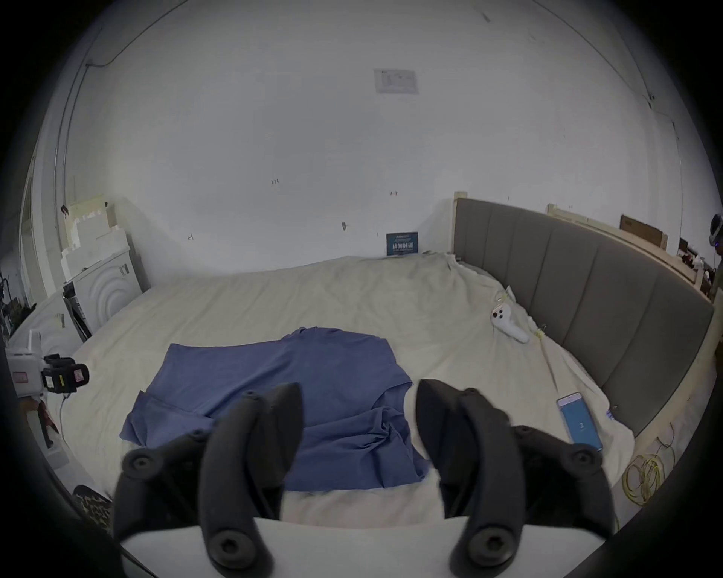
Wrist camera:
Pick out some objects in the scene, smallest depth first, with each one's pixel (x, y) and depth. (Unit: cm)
blue folded cloth: [356, 434], 31.1 cm
white VR controller: [501, 318], 48.9 cm
dark blue box: [399, 243], 116.2 cm

